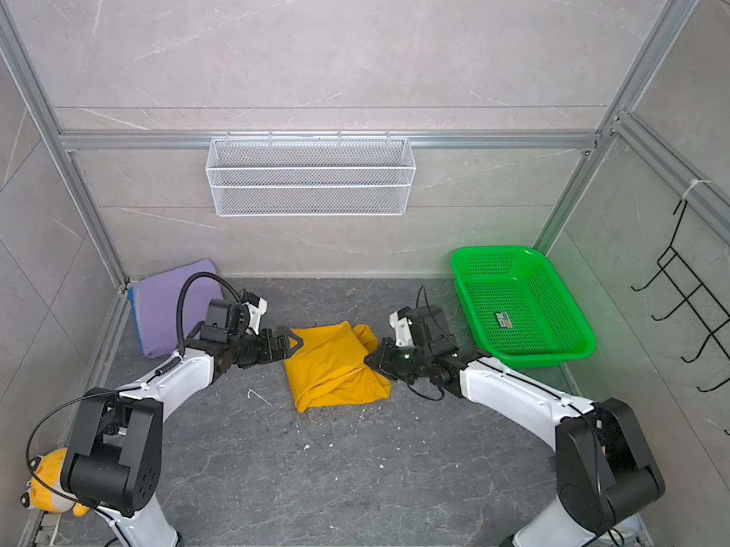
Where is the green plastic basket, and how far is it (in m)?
(519, 317), 1.141 m
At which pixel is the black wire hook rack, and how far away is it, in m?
(725, 338), 0.696 m
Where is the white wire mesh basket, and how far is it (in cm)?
(242, 181), 90.0 cm
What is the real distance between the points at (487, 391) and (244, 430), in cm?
53.1
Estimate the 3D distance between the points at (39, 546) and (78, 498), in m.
0.46
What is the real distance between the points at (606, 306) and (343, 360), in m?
0.60
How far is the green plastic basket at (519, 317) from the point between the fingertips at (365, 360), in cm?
51.2
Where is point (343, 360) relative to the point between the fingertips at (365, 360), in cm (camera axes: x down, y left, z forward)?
1.1, 3.8, 9.9
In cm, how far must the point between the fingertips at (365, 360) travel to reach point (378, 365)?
11.1
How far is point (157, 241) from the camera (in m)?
1.17
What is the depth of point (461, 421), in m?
0.95
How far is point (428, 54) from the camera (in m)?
0.82
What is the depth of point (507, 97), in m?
0.88
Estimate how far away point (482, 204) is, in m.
1.09
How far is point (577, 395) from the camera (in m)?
1.05
